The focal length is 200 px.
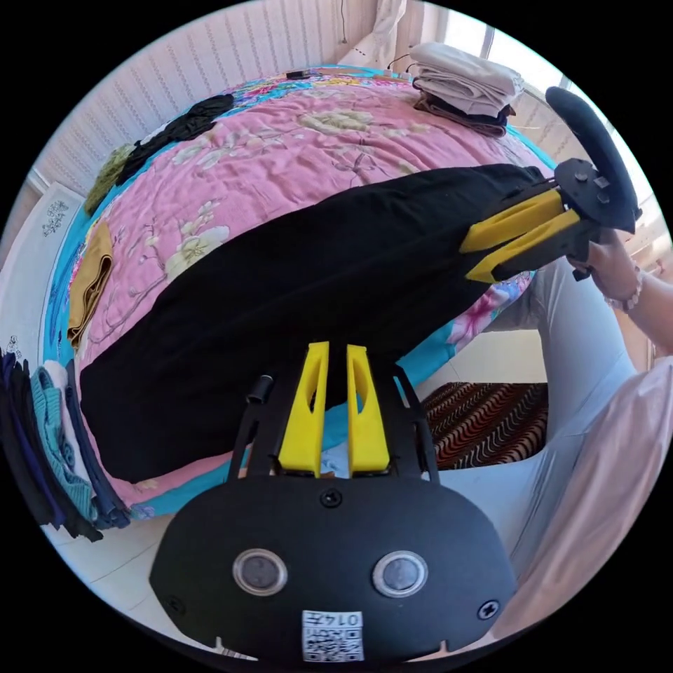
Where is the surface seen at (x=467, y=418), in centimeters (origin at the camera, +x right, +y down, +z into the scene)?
(36.2, 21.2, 46.7)

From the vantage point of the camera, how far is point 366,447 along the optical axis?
6.6 centimetres

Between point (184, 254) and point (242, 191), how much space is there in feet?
0.465

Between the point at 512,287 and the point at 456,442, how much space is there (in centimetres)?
38.4

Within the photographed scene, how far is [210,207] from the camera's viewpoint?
241 mm

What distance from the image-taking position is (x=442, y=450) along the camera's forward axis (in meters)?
0.427

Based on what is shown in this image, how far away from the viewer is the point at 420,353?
259 millimetres

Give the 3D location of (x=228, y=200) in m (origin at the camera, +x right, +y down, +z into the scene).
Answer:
(-0.184, -0.237, 0.244)

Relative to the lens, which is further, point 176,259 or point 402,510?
point 176,259

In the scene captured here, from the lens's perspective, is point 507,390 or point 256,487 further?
point 507,390

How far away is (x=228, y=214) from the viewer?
0.237m

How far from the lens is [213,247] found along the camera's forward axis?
226mm

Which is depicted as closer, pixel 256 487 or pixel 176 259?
pixel 256 487

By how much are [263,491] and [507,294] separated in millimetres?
407

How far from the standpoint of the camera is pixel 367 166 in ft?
0.844

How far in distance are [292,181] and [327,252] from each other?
0.617ft

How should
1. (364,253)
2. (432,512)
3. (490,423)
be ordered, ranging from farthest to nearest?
(490,423)
(364,253)
(432,512)

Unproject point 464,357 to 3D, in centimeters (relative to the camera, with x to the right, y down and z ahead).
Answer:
(64.6, 6.8, 90.1)

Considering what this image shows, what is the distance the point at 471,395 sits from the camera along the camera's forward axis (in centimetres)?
56.3

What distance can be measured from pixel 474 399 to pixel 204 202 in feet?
2.753

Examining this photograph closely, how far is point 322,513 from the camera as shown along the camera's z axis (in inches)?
1.66

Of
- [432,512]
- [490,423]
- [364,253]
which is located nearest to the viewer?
[432,512]

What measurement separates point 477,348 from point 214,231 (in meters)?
1.174
